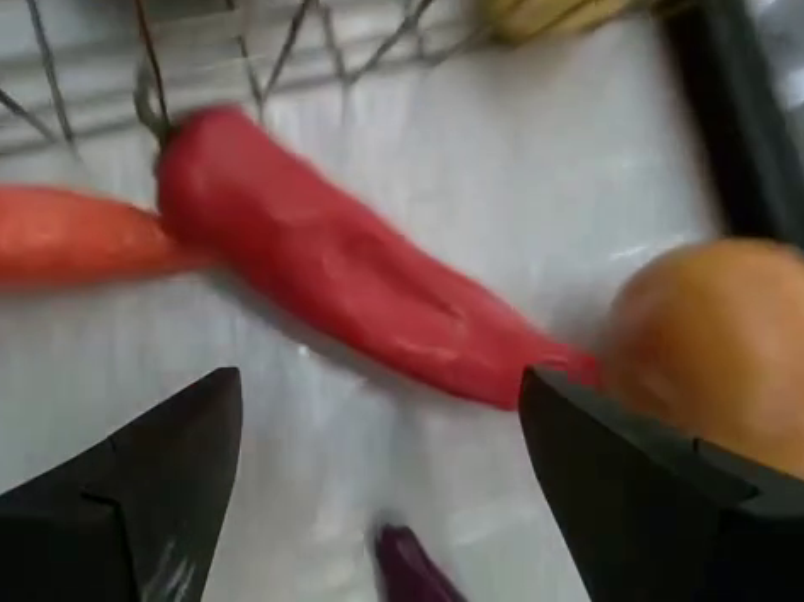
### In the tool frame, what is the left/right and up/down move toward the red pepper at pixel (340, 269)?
Left by 0.8cm; up by 1.1cm.

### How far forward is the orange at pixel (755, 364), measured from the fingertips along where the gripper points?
2.4cm.

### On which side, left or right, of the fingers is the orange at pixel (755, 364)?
Right.

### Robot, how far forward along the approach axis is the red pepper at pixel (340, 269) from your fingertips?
4.5cm.

